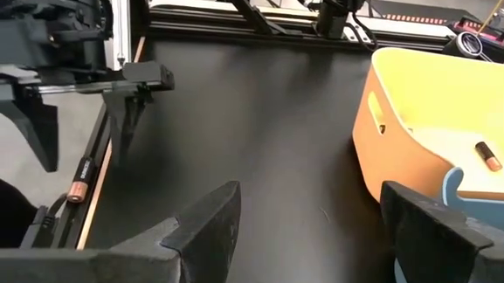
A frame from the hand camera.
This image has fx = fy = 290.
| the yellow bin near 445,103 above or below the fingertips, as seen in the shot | Above |
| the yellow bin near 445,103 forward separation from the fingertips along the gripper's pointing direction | 31.9 cm |
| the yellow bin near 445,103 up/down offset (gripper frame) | Down: 3.3 cm |
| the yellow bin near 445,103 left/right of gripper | Right |
